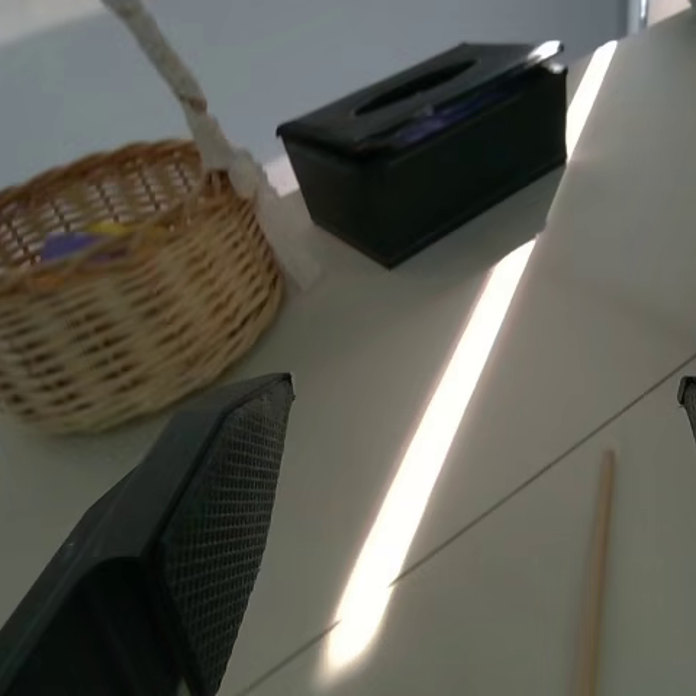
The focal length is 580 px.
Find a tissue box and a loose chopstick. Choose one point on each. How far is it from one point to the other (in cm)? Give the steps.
Tissue box: pixel (429, 145), depth ≈ 40.5 cm
Loose chopstick: pixel (595, 564), depth ≈ 23.7 cm
Difference across the image ≈ 24.3 cm
Depth difference = 40.5 - 23.7 = 16.8 cm
Distance = √(difference across the image² + depth difference²) = √(24.3² + 16.8²) = 29.5 cm
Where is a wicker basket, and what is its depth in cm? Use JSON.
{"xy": [102, 289], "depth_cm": 30.7}
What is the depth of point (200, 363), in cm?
35.7
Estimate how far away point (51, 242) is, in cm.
39.8
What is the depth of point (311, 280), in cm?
42.0
